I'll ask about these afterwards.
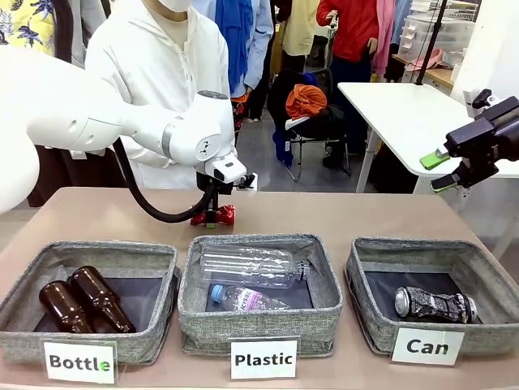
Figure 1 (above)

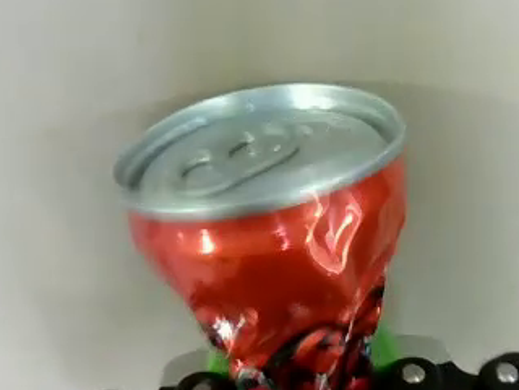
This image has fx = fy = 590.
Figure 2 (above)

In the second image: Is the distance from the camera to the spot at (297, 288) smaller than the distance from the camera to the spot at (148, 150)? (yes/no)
Yes
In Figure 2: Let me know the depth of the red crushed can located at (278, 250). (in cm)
9.3
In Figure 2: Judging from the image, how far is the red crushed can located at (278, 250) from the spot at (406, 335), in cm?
8.4
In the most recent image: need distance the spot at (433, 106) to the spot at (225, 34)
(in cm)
4.9
